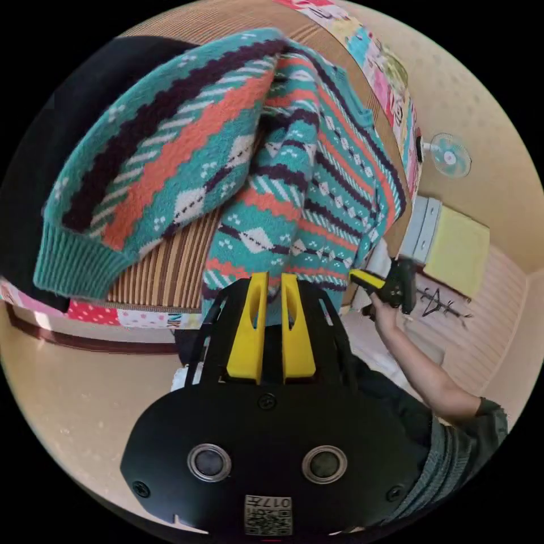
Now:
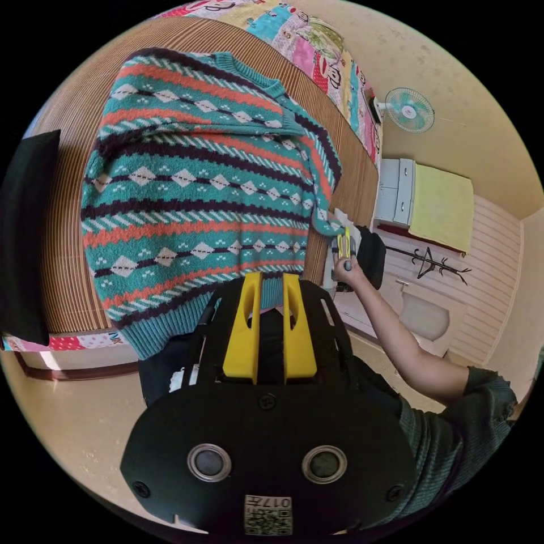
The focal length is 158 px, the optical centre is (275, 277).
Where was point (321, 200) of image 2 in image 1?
[379, 227]
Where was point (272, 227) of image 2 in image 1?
[344, 242]
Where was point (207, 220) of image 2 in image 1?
[308, 219]
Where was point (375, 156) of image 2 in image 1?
[412, 194]
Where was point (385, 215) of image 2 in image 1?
[406, 250]
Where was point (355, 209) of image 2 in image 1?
[391, 240]
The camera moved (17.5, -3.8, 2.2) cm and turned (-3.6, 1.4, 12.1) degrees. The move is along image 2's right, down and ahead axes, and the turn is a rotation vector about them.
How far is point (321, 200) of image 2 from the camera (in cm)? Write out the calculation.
Same point in image 1: (379, 227)
Lens distortion: too large to triangulate
Estimated depth ≈ 45.4 cm
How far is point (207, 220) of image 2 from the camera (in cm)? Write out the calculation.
Same point in image 1: (308, 219)
Lens distortion: too large to triangulate
Estimated depth ≈ 29.4 cm
